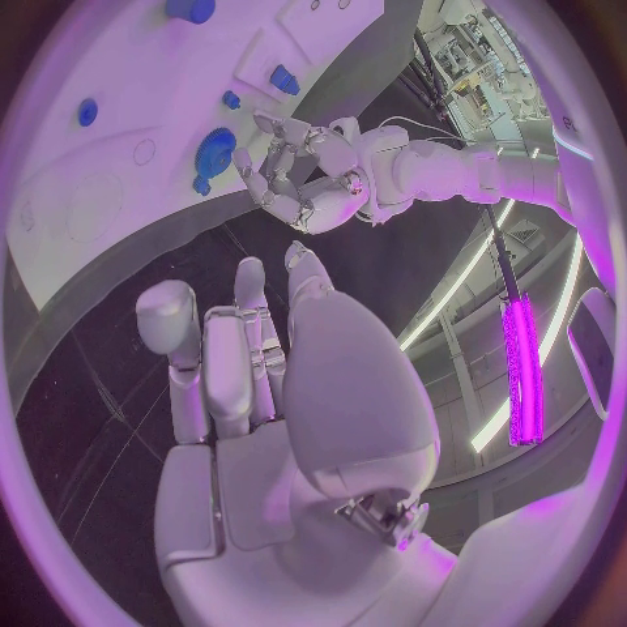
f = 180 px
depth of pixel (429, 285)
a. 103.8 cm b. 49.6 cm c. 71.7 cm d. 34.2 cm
a
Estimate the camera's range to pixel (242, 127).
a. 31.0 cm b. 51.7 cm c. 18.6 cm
c
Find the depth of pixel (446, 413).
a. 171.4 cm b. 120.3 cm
a
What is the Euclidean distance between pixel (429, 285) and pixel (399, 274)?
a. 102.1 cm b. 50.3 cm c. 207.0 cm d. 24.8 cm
d
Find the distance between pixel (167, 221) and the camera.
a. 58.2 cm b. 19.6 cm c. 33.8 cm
b
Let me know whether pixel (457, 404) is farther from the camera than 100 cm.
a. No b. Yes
b
